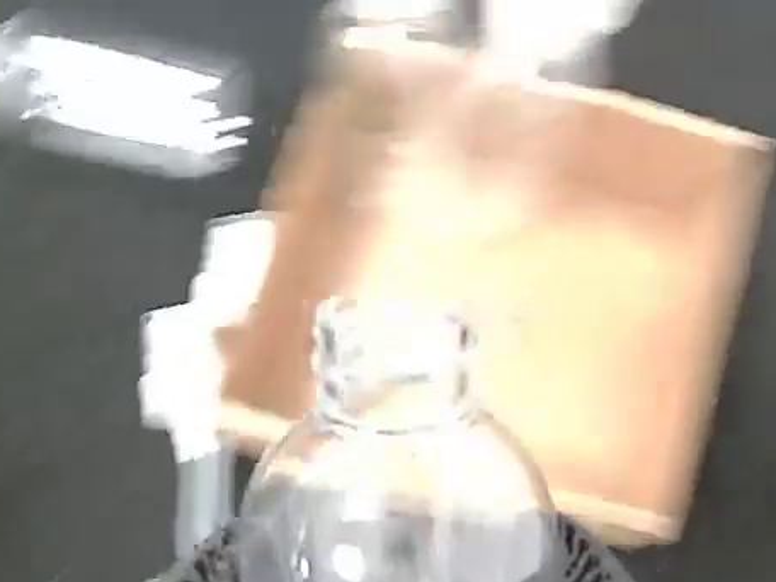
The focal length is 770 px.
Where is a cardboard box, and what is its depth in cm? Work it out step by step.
Location: (577, 216)
Opposite edges: (277, 229), (725, 346)
Size in the image = √((725 - 277)² + (346 - 229)²) = 463 px
Physical size ≈ 17.8 cm
Depth = focal length · physical size / size in the image = 770 · 17.8 / 463 = 29.6 cm
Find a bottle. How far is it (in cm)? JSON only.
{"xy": [399, 577], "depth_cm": 9.9}
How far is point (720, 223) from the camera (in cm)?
28.2
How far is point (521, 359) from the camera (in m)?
0.297
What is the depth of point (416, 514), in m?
0.100
